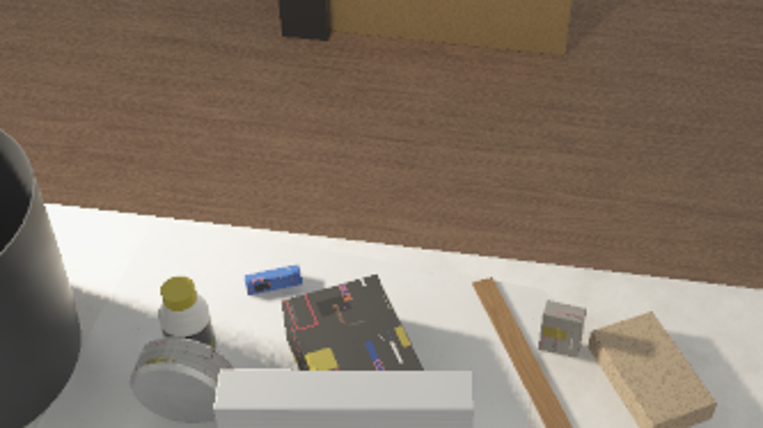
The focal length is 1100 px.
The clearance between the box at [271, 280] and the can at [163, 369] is 120 millimeters.
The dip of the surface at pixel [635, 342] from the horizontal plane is 0°.
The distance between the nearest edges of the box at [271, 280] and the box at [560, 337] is 241 millimeters.
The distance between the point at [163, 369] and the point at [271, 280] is 184 millimeters.
